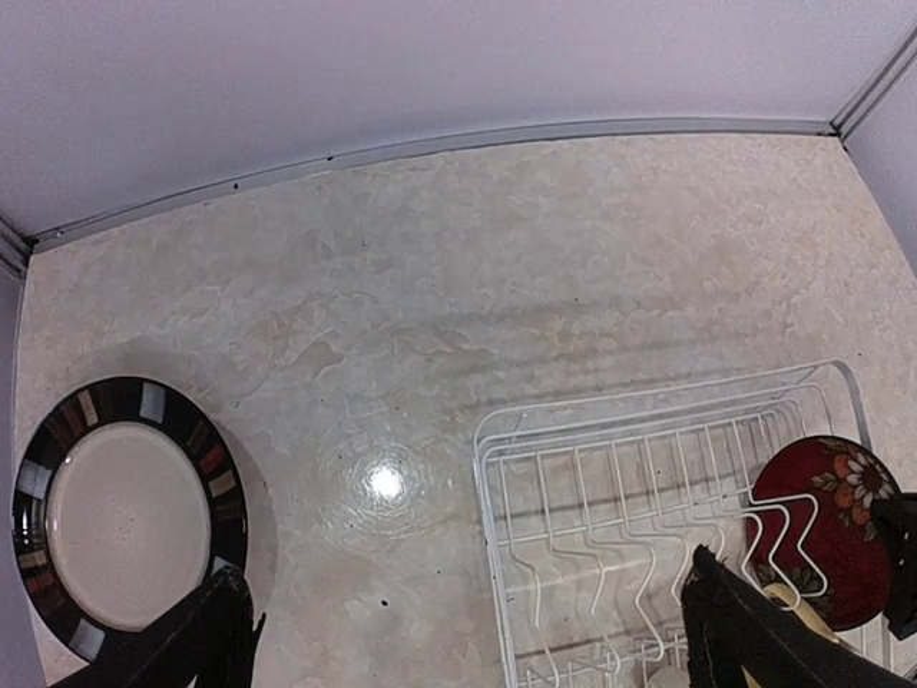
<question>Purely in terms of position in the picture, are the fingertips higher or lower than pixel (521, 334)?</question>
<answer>Lower</answer>
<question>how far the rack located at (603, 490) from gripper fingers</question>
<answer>320 millimetres</answer>
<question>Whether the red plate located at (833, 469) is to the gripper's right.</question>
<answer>Yep</answer>
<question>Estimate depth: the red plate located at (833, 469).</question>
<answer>315 millimetres</answer>
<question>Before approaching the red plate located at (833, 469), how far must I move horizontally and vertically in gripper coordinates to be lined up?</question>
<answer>Right 293 millimetres, then down 139 millimetres</answer>
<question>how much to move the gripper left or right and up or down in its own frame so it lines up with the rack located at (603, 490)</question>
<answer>Right 116 millimetres, then down 188 millimetres</answer>
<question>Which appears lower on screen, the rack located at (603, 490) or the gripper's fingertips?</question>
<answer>The gripper's fingertips</answer>
